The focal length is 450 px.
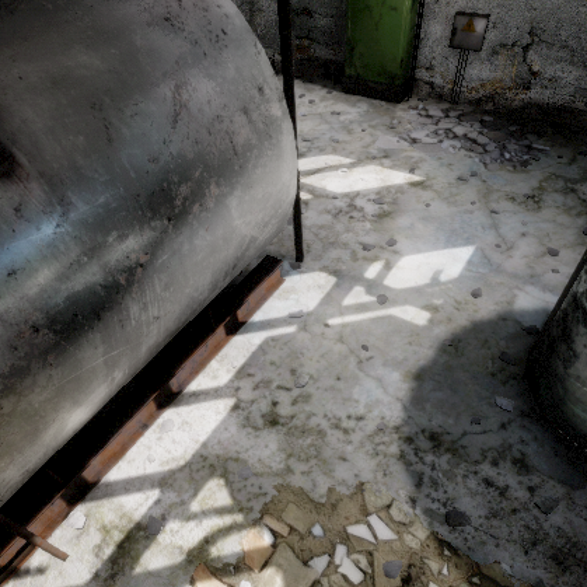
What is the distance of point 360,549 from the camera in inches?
151

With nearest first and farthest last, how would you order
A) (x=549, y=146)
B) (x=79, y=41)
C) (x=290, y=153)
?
(x=79, y=41)
(x=290, y=153)
(x=549, y=146)

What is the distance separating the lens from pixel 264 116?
4438 millimetres

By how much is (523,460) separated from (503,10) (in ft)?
26.7

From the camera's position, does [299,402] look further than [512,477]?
Yes

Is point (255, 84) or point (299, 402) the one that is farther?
point (299, 402)

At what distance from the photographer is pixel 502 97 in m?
9.58

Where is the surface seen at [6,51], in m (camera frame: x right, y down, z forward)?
(-1.89, -1.57, 3.13)

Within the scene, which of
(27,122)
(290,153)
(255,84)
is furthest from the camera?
(290,153)

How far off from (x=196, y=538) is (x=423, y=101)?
9.73m

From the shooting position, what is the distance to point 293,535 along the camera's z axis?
396cm

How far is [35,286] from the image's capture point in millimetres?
2941

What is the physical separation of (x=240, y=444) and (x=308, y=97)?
342 inches

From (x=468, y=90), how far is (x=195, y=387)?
846 cm

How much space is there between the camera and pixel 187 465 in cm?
455

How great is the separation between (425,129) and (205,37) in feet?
20.9

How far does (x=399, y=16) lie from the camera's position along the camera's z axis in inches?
367

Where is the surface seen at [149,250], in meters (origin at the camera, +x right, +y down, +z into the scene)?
(-1.15, -0.33, 3.60)

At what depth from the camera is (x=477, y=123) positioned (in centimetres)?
930

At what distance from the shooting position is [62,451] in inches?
187

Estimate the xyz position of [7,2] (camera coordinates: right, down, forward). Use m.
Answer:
(-2.00, -2.00, 3.36)

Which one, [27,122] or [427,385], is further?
[427,385]

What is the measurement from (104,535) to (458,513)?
11.1ft
